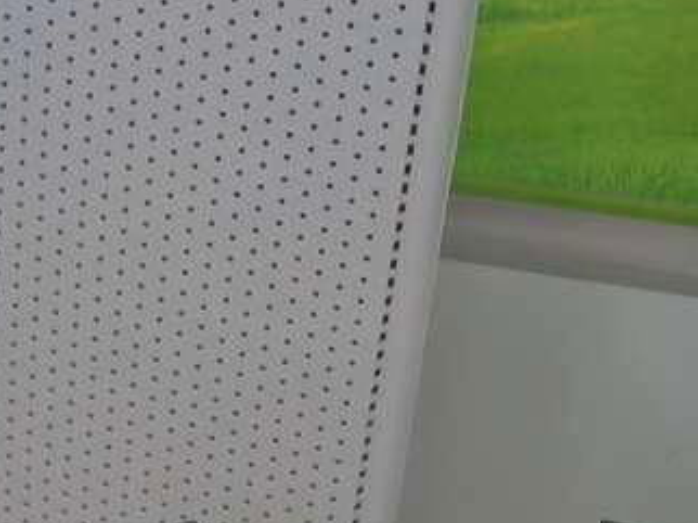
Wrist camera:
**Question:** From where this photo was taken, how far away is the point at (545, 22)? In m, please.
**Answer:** Measured from the camera, the point at (545, 22) is 1.050 meters away.

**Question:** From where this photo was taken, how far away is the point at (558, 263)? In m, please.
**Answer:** Measured from the camera, the point at (558, 263) is 1.084 meters away.

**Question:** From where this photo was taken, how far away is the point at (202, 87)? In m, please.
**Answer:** Measured from the camera, the point at (202, 87) is 0.630 meters away.

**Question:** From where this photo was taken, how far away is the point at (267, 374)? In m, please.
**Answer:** Measured from the camera, the point at (267, 374) is 0.652 meters away.

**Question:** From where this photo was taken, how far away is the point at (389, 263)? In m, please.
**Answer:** Measured from the camera, the point at (389, 263) is 0.629 meters away.

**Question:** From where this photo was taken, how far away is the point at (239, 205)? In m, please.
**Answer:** Measured from the camera, the point at (239, 205) is 0.638 meters away.

